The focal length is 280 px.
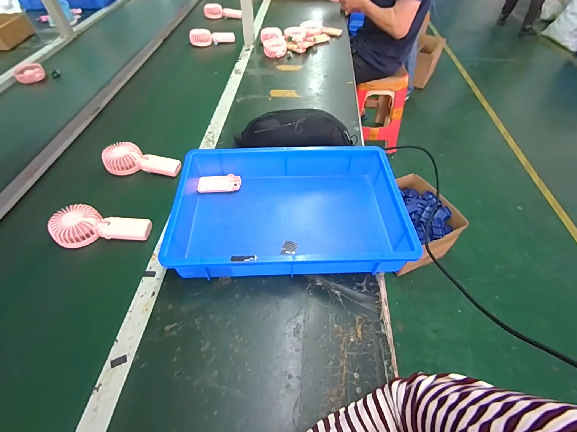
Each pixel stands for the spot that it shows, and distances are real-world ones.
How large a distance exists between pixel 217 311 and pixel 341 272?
0.760ft

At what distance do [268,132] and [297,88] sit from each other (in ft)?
1.12

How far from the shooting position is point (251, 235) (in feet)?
1.87

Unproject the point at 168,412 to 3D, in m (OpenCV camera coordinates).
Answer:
(-0.164, 0.270, 0.388)

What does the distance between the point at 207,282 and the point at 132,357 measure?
0.15 meters

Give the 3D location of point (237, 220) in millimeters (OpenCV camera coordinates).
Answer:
(-108, 9, 603)

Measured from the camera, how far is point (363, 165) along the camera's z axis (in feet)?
2.16

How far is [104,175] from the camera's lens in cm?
69.2

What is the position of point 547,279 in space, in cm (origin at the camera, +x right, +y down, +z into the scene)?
(119.5, 29.2, 130.8)

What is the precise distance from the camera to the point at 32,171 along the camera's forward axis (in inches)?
26.06

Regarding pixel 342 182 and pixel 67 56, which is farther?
pixel 67 56

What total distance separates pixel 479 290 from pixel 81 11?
2217 millimetres

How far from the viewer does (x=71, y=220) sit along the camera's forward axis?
556mm

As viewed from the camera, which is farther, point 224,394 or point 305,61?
point 305,61

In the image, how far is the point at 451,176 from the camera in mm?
1643

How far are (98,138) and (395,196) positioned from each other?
0.76 m

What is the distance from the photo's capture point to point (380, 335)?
46.1 centimetres

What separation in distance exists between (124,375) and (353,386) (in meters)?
0.34

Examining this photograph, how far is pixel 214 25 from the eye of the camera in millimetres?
1330

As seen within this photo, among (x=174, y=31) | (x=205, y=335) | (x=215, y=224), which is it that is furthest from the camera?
(x=174, y=31)

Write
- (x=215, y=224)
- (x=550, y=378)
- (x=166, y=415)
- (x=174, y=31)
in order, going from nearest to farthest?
(x=166, y=415) → (x=215, y=224) → (x=550, y=378) → (x=174, y=31)

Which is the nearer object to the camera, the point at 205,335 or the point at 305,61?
the point at 205,335

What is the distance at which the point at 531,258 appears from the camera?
4.541 ft
